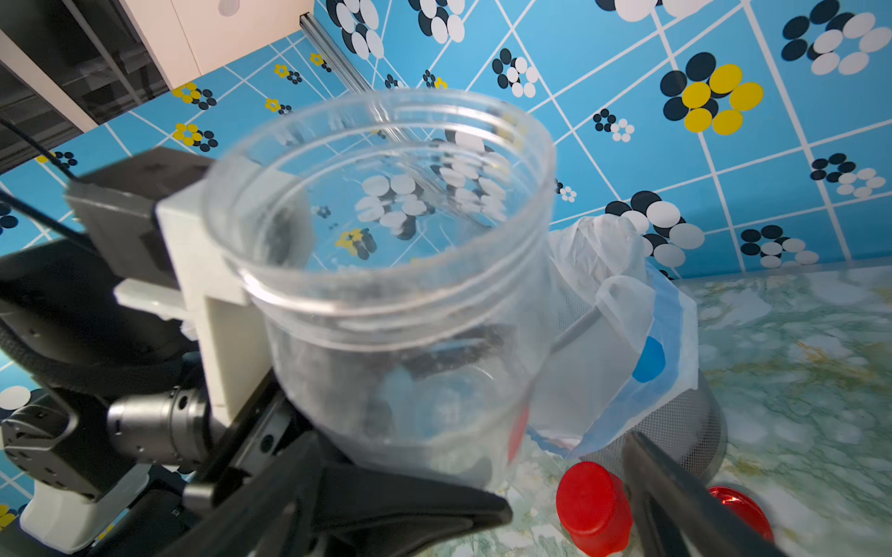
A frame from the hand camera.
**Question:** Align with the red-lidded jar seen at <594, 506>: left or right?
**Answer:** right

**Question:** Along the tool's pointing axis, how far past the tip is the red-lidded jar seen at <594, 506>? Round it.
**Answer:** 0.11 m

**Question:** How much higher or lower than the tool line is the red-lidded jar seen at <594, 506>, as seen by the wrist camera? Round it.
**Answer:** down 0.23 m

